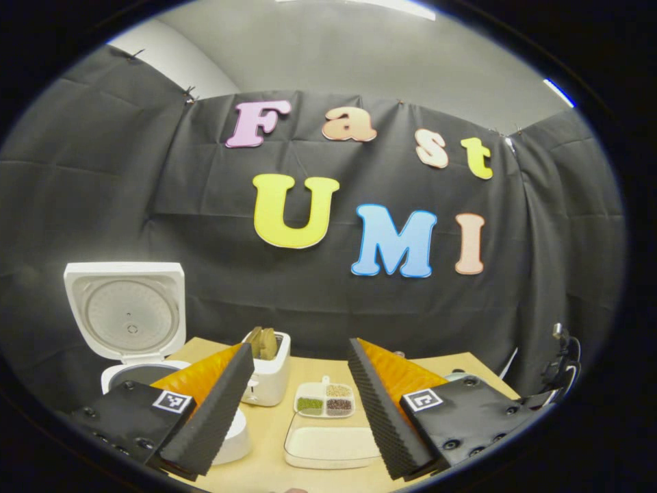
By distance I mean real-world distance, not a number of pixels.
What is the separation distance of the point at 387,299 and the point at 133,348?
2.977 ft

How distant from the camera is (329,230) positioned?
880 mm

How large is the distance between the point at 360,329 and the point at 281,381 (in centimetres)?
47.3

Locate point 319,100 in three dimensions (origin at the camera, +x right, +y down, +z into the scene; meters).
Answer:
(-0.014, -0.852, 0.886)

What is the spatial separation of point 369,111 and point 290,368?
1.340 meters

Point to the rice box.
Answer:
(328, 446)

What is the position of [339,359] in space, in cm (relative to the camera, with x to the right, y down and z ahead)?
(6.5, 58.0, 87.5)

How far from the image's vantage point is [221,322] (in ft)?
2.758

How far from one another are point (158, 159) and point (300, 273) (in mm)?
966

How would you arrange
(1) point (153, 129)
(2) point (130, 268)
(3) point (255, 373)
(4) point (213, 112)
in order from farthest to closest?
(4) point (213, 112) > (1) point (153, 129) > (3) point (255, 373) > (2) point (130, 268)

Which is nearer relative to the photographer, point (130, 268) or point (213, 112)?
point (130, 268)

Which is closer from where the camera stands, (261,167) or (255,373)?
(255,373)

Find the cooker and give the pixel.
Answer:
[133, 376]

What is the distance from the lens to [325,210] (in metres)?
0.881

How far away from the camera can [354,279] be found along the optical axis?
2.892 feet

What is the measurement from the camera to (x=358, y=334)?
87.8 centimetres

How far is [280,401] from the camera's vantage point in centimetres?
47.3

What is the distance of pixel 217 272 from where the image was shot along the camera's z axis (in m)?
0.842

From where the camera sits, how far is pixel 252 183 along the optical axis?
0.862m
